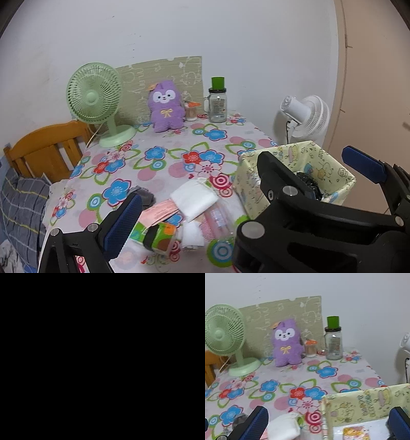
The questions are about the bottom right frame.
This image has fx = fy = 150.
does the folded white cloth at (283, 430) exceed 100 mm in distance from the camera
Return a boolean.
True
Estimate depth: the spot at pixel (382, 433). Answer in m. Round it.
0.26 m.
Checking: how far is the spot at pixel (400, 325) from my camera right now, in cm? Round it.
73 cm.
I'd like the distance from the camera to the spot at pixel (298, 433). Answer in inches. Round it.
11 in.
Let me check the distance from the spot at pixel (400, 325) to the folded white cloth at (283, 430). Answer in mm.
812 mm.
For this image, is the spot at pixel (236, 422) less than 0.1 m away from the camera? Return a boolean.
False
